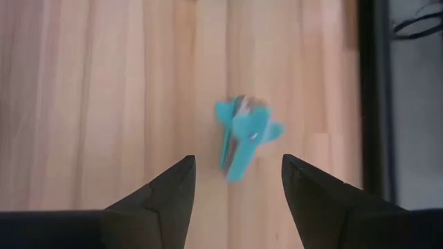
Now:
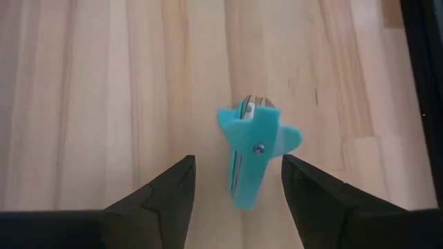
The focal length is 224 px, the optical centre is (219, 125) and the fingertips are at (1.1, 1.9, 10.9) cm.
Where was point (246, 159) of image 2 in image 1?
[241, 144]
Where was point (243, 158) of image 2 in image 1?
[239, 144]
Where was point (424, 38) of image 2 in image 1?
[369, 61]
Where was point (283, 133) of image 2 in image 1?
[270, 126]
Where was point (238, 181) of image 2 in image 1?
[232, 161]
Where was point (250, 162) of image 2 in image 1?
[243, 147]
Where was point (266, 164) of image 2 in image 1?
[254, 150]
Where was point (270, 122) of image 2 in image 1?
[263, 117]
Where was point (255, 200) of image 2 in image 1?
[242, 175]
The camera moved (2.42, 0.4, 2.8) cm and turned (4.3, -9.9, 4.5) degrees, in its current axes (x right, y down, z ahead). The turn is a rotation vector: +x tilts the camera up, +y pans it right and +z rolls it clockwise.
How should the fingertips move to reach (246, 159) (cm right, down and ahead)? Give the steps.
Match in image 1: (241, 144)
Lens distortion: small
Corrected for the turn = (241, 144) rotated by (-4.3, 9.9, -4.5) degrees = (284, 159)
Shift in x = 284 - 246 = 38 px
Pixels from centre = 284 - 219 = 65 px
Depth = (focal length × move right - pixels from centre × move ahead) / shift = (224 × 2.42 - 65 × 2.8) / 38 = (542.08 - 182) / 38 = 360.08 / 38 = 9.5 cm
Right of the camera = (x - centre x) × depth / focal length = (246 - 219) × 9.5 / 224 = 1.1 cm
Down from the camera = (y - centre y) × depth / focal length = (159 - 125) × 9.5 / 224 = 1.4 cm
Offset = (right, down, depth) - fingertips = (1.1, 1.4, 9.5) - (1.1, 1.9, 10.9) = (0.0, -0.5, -1.4) cm
Between the fingers? yes
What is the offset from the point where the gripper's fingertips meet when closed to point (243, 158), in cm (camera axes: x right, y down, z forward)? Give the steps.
Match in image 1: (239, 144)
Lens distortion: small
Corrected for the turn = (239, 144) rotated by (-4.3, 9.9, -4.5) degrees = (282, 159)
Shift in x = 282 - 243 = 39 px
Pixels from centre = 282 - 219 = 63 px
Depth = (focal length × move right - pixels from centre × move ahead) / shift = (224 × 2.42 - 63 × 2.8) / 39 = (542.08 - 176.4) / 39 = 365.68 / 39 = 9.4 cm
Right of the camera = (x - centre x) × depth / focal length = (243 - 219) × 9.4 / 224 = 1.0 cm
Down from the camera = (y - centre y) × depth / focal length = (158 - 125) × 9.4 / 224 = 1.4 cm
Offset = (right, down, depth) - fingertips = (1.0, 1.4, 9.4) - (1.1, 1.9, 10.9) = (-0.1, -0.5, -1.5) cm
Between the fingers? maybe
